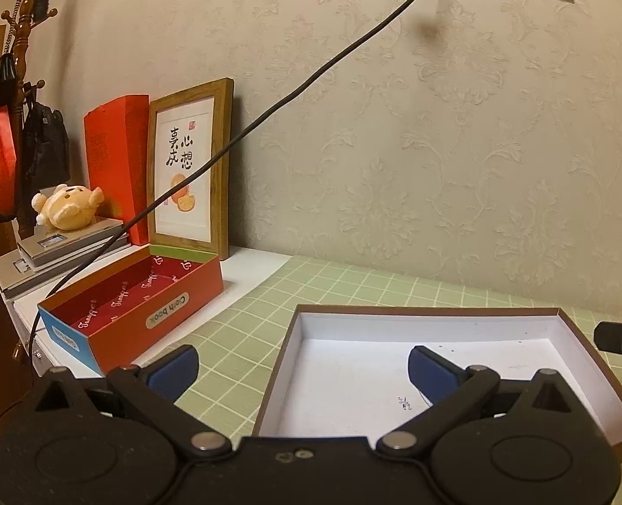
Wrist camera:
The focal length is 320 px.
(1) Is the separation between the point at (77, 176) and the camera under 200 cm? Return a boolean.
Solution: true
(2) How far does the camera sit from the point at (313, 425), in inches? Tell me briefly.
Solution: Measured from the camera, the point at (313, 425) is 9.8 in away.
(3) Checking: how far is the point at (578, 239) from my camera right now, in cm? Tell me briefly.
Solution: The camera is separated from the point at (578, 239) by 37.3 cm.
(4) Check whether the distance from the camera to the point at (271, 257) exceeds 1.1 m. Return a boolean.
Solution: false
